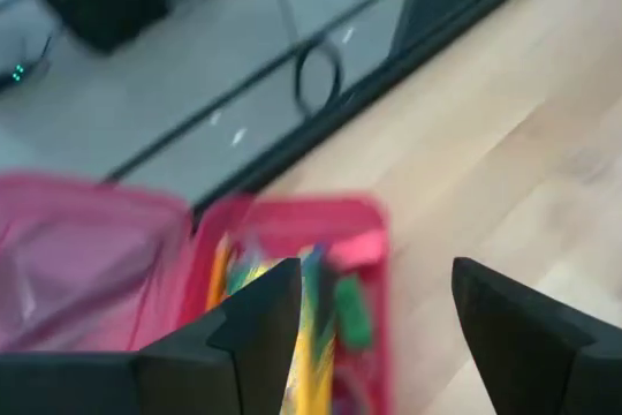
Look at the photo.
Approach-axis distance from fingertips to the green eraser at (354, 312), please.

Estimated 95 mm.

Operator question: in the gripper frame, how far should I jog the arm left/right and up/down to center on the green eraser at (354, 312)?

The gripper should go 5 mm left and 80 mm down.

